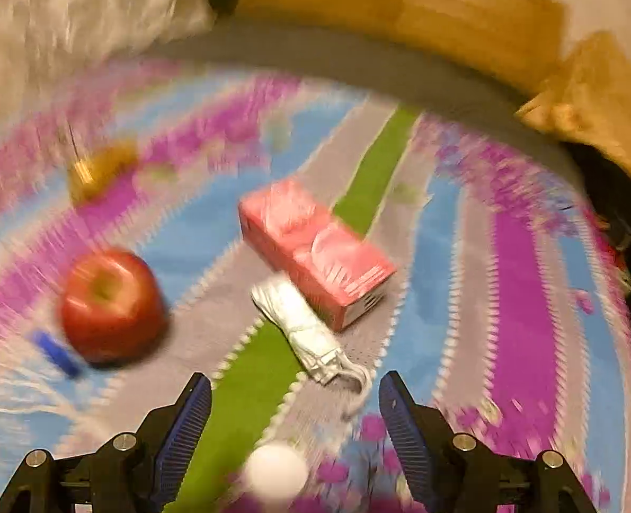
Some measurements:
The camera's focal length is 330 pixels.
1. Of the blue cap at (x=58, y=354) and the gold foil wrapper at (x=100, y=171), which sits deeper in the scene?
The gold foil wrapper
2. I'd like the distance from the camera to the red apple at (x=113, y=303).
Roughly 17.5 centimetres
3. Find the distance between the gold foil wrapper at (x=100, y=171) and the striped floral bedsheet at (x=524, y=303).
Roughly 47.4 centimetres
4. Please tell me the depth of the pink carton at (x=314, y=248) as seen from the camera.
Roughly 25.2 centimetres
